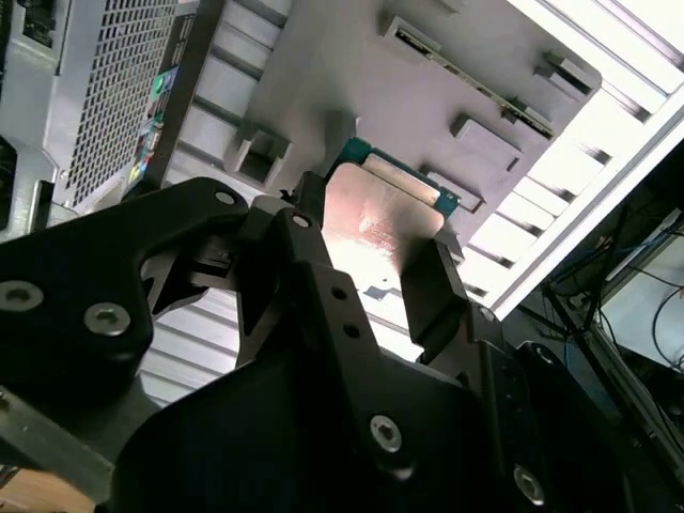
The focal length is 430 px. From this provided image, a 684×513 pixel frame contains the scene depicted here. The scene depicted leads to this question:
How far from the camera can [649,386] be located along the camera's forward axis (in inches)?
64.98

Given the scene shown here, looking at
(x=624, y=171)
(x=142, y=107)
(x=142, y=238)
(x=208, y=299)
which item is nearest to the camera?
(x=142, y=238)

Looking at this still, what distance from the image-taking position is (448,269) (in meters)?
0.136

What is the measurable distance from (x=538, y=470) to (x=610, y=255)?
1.314 meters

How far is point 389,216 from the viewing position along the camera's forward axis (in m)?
0.144

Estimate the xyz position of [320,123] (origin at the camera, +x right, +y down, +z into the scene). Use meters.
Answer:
(-0.015, -0.100, 0.324)

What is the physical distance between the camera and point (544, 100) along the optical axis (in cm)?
31.2

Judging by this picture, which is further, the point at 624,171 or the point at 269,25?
the point at 624,171

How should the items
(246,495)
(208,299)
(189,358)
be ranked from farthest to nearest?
(189,358) > (208,299) > (246,495)

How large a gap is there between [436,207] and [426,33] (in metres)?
0.201

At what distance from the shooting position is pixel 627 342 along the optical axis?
1.409 m

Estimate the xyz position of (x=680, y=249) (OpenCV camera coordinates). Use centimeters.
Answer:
(97.9, -1.4, 120.6)

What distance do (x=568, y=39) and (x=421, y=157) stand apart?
5.05 inches

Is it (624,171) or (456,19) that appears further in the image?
(624,171)

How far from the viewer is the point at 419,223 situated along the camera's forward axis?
0.146 meters

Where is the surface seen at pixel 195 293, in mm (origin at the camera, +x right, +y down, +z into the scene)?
(-36, 10, 105)

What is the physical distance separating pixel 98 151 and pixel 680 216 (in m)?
1.233

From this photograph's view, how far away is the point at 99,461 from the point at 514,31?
13.03 inches

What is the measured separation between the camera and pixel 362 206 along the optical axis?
0.465ft

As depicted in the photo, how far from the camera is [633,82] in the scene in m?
0.312

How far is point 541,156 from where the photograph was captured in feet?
1.102

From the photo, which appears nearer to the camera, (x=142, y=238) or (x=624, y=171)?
(x=142, y=238)

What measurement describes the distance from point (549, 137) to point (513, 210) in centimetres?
8.0
